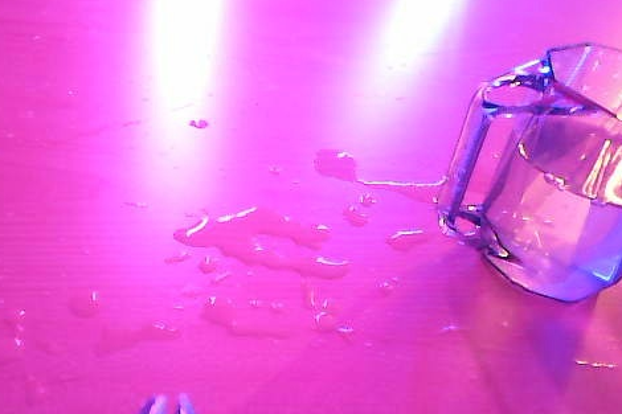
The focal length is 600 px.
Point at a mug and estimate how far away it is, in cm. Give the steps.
Position in the image: (540, 193)
Edges: (538, 60), (538, 292)
Span in pixels = 292 - 60 = 232 px
Real span ≈ 11.3 cm
Depth = focal length · real span / span in pixels = 600 · 11.3 / 232 = 29.2 cm
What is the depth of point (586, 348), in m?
0.274
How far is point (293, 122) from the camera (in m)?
0.404
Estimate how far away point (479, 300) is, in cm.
29.0
